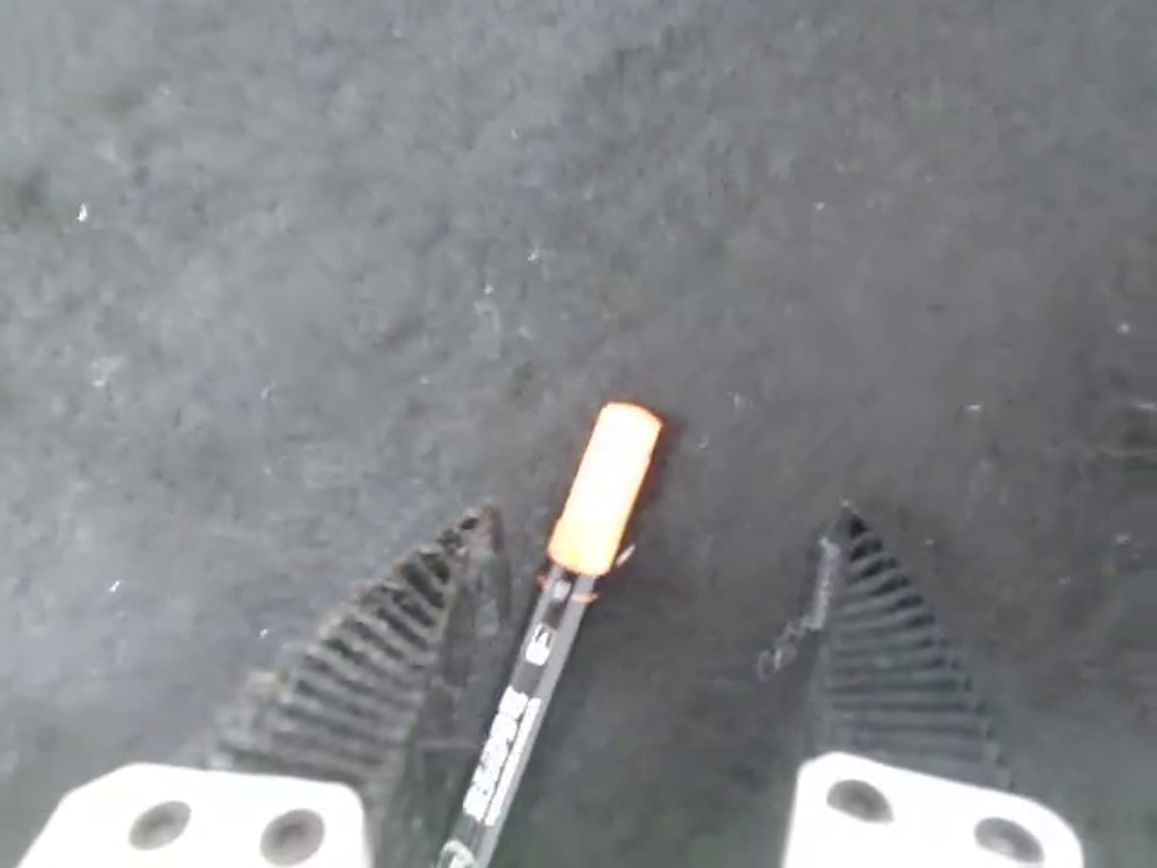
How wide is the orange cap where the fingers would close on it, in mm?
11
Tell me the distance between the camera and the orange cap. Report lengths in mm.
134
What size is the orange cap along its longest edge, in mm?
29
